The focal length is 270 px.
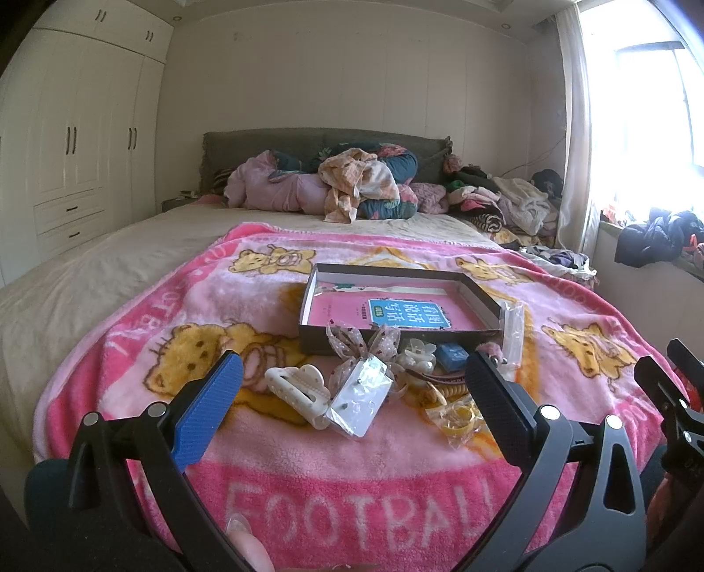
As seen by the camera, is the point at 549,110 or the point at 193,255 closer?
the point at 193,255

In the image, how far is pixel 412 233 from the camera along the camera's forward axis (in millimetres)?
1093

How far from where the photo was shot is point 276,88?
1.97m

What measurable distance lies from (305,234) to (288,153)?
1.51m

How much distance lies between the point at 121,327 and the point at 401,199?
132.4 cm

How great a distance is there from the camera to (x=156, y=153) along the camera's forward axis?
6.918 ft

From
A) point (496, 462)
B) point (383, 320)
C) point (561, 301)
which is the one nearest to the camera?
point (496, 462)

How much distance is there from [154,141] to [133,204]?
746 millimetres

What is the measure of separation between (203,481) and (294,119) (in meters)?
2.55

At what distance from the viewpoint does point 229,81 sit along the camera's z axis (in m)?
1.89

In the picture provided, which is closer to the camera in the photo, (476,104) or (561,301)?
(561,301)

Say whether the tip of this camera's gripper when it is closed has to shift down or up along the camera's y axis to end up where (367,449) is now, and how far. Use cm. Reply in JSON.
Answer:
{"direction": "down", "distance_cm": 11.3}

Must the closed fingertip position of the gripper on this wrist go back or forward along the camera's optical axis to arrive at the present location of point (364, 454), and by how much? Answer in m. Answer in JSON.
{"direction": "forward", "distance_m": 0.067}

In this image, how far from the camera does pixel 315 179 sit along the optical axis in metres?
1.36

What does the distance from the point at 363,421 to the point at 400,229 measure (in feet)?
3.45

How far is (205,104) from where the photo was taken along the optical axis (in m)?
1.97

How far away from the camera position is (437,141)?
6.767ft

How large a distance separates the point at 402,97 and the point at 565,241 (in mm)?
1815

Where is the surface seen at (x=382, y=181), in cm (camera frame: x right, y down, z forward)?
(15.8, -50.3, 132.4)

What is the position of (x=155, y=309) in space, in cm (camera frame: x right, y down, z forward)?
(-33.1, 4.9, 36.8)

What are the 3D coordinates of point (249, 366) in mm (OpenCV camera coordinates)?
(-115, 98, 280)

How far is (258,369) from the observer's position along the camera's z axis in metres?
0.28

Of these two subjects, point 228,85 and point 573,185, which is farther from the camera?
point 228,85

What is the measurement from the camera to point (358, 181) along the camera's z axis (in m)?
1.30

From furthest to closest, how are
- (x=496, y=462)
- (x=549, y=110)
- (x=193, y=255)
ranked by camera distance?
(x=549, y=110), (x=193, y=255), (x=496, y=462)

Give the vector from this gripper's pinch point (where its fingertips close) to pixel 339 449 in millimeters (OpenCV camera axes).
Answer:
(-10, 112, 71)

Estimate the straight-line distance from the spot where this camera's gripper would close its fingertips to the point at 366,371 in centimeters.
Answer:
12.5
